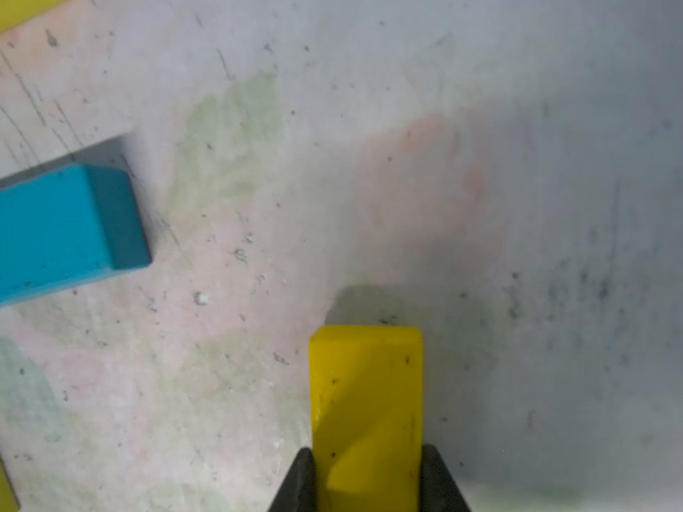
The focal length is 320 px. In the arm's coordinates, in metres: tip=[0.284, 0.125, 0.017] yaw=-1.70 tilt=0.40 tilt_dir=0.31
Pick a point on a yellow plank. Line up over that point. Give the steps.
Yellow plank: at (365, 401)
Spot straight below the gripper: (361, 459)
Offset right in the image ~ 0.002 m
Offset up in the image ~ 0.021 m
Image right, in the arm's axes = (cos(yaw), sin(yaw)) = (cos(-1.70), sin(-1.70)) = (-0.129, -0.992)
Image up, in the arm's axes = (-sin(yaw), cos(yaw)) = (0.992, -0.129)
Move = offset right * image right + offset up * image up = 0.002 * (-0.129, -0.992) + 0.021 * (0.992, -0.129) = (0.021, -0.005) m
Target = tip + move = (0.284, 0.125) + (0.021, -0.005) = (0.305, 0.120) m
Length of the move = sqrt(0.021**2 + (-0.005)**2) = 0.022 m
Lined up before the move (within 0.02 m)? 0.022 >= 0.02, so no
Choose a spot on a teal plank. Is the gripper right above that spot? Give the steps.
Teal plank: at (12, 242)
Spot straight below the gripper: (361, 459)
Offset right in the image ~ -0.105 m
Offset up in the image ~ 0.059 m
Image right, in the arm's axes = (cos(yaw), sin(yaw)) = (cos(-1.70), sin(-1.70)) = (-0.129, -0.992)
Image up, in the arm's axes = (-sin(yaw), cos(yaw)) = (0.992, -0.129)
Move = offset right * image right + offset up * image up = -0.105 * (-0.129, -0.992) + 0.059 * (0.992, -0.129) = (0.072, 0.097) m
Target = tip + move = (0.284, 0.125) + (0.072, 0.097) = (0.356, 0.222) m
Length of the move = sqrt(0.072**2 + 0.097**2) = 0.121 m
Lined up (within 0.02 m)? 0.121 >= 0.02, so no
